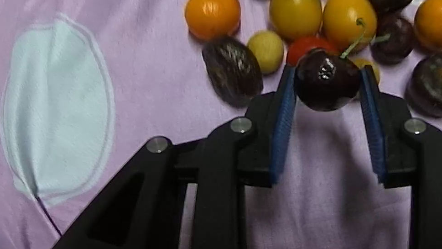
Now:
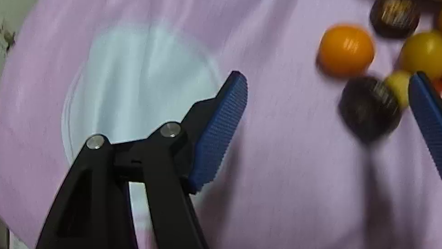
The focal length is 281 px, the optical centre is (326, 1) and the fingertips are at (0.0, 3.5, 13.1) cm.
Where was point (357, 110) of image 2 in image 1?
[217, 73]
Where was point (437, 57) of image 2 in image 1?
[305, 8]
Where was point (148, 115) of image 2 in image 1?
[51, 105]
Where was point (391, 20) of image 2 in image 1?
out of view
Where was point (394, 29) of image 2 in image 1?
out of view
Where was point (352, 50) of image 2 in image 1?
[212, 13]
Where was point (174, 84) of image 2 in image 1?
[69, 72]
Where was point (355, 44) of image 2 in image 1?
[214, 6]
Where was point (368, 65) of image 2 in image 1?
[235, 25]
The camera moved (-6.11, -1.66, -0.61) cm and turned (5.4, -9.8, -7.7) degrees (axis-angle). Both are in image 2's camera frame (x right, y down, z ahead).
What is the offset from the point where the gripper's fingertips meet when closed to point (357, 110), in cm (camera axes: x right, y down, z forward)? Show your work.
In image 1: (217, 73)
Lens distortion: too large to triangulate
Depth ≈ 15.5 cm
Right of the camera ≈ 1.8 cm
Down from the camera ≈ 6.4 cm
Offset = (right, down, depth) - fingertips = (1.8, 6.4, 15.5) - (0.0, 3.5, 13.1) = (1.8, 2.9, 2.4) cm
If I closed now, would that point be between the fingertips? no
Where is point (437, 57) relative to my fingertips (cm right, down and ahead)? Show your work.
In image 1: (305, 8)
Lens distortion: too large to triangulate
Depth ≈ 17.8 cm
Right of the camera ≈ 7.6 cm
Down from the camera ≈ 3.8 cm
Offset = (right, down, depth) - fingertips = (7.6, 3.8, 17.8) - (0.0, 3.5, 13.1) = (7.6, 0.3, 4.7) cm
If I closed now, would that point be between the fingertips? no
